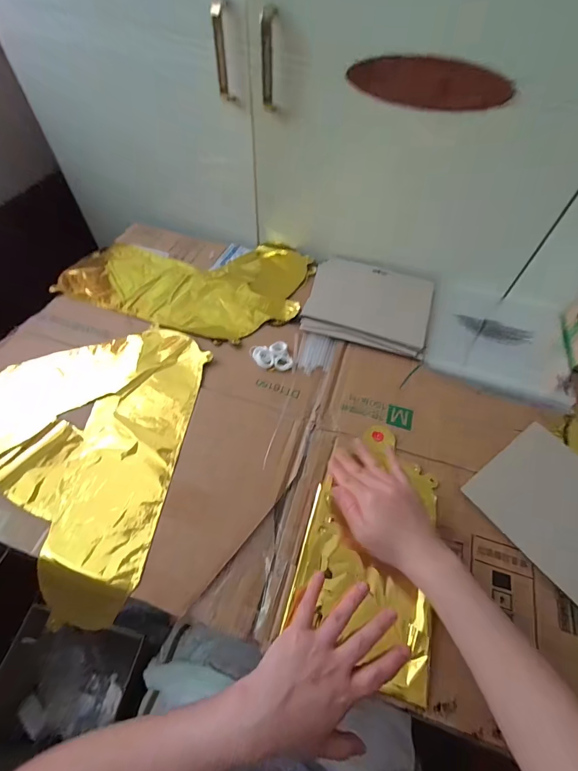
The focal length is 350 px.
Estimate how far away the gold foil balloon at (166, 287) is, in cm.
62.1
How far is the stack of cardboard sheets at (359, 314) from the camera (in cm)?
58.0
